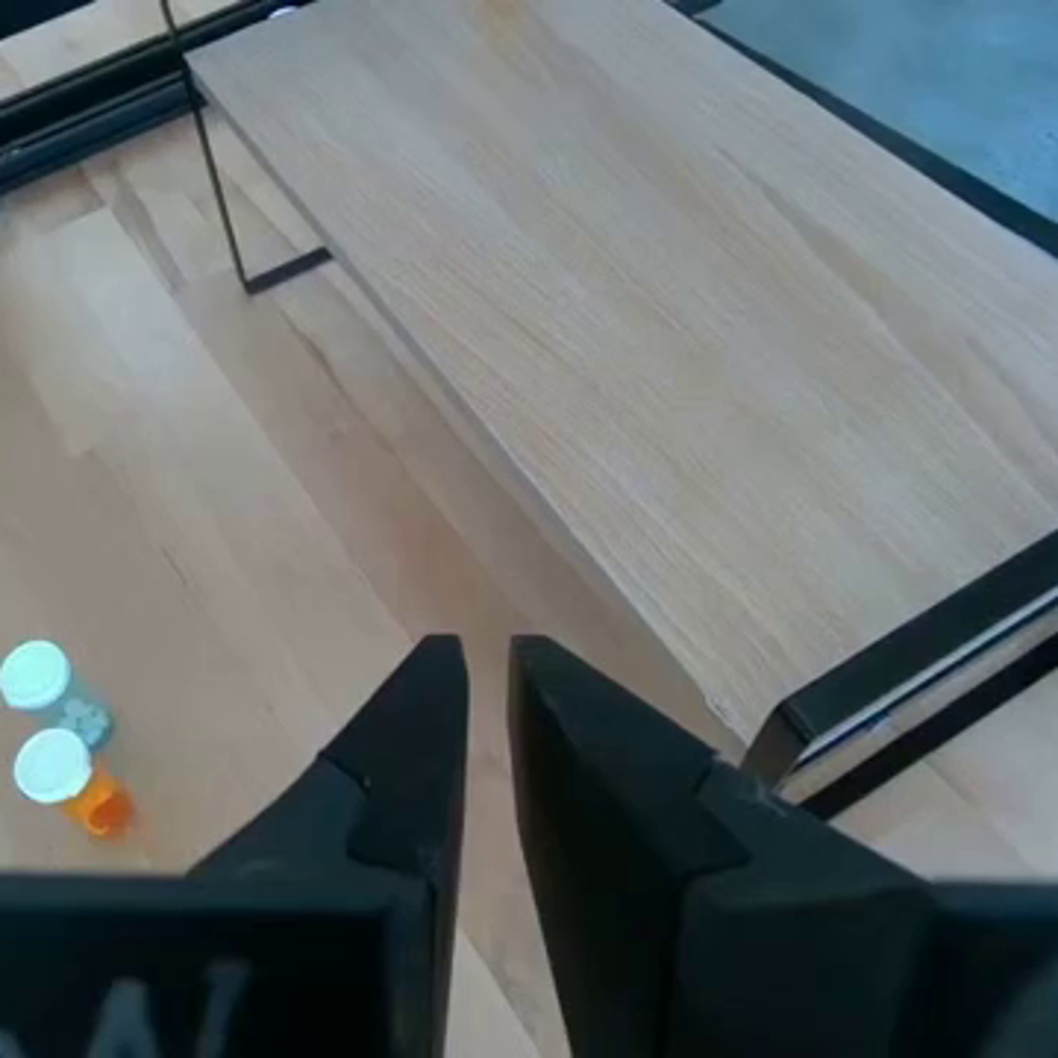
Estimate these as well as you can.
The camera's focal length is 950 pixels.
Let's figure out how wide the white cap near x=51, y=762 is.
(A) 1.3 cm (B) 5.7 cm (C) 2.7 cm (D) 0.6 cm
(C) 2.7 cm
